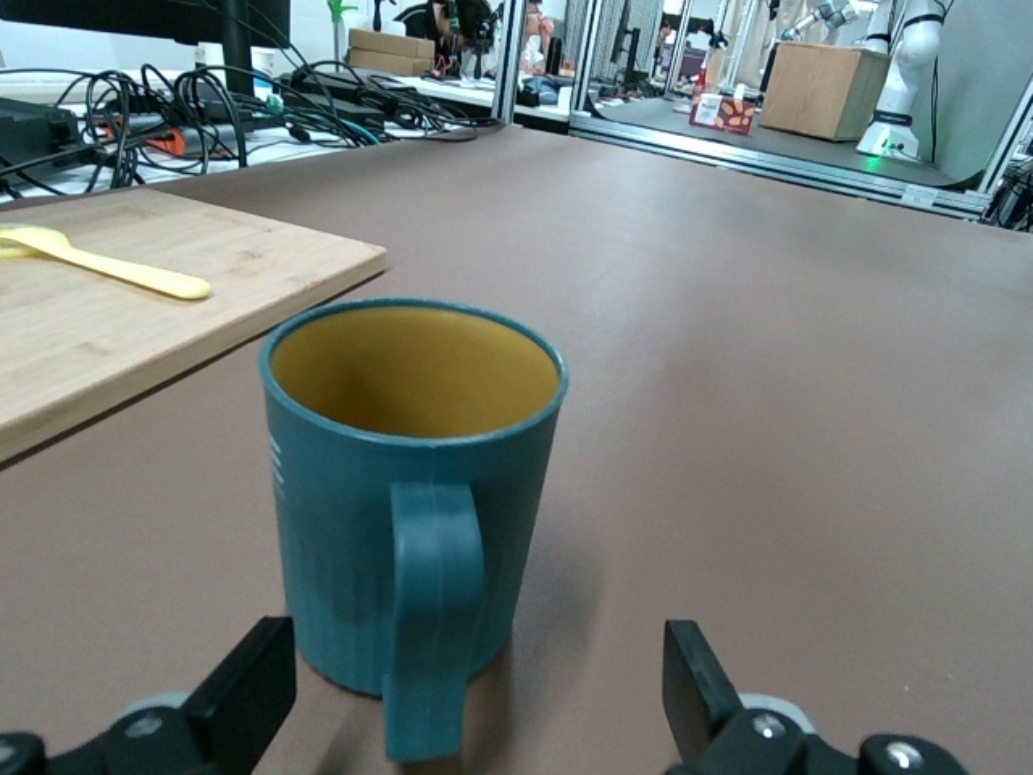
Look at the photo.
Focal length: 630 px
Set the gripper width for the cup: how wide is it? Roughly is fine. approximately 7 cm
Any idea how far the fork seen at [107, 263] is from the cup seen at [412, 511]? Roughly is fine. approximately 34 cm
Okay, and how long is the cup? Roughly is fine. approximately 12 cm
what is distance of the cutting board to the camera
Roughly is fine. approximately 33 cm
